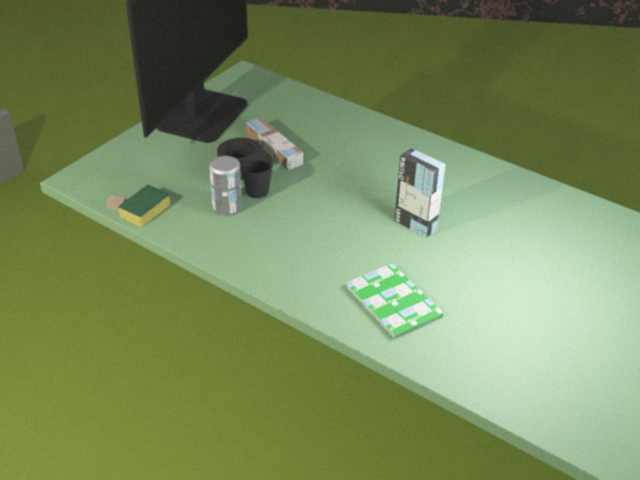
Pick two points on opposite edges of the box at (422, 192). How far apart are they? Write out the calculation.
Actual span ≈ 9.5 cm
Edges: (397, 190), (440, 195)
Span in the image = √((440 − 397)² + (195 − 190)²) = 43 px
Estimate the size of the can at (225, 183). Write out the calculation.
Actual span ≈ 13.2 cm
Edges: (223, 156), (228, 215)
Span in the image = √((228 − 223)² + (215 − 156)²) = 59 px
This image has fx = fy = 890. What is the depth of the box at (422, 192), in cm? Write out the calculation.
Distance = focal length × actual span / span in the image = 890 × 9.5 / 43 = 196.6 cm
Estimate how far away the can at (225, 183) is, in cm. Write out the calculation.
Distance = focal length × actual span / span in the image = 890 × 13.2 / 59 = 199.1 cm
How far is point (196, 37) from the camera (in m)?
2.15
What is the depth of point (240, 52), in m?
4.02
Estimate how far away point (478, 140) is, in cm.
350.3
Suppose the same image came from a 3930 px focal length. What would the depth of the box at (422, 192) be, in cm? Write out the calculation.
Distance = focal length × actual span / span in the image = 3930 × 9.5 / 43 = 868.3 cm
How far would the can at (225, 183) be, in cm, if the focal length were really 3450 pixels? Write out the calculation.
Distance = focal length × actual span / span in the image = 3450 × 13.2 / 59 = 771.9 cm
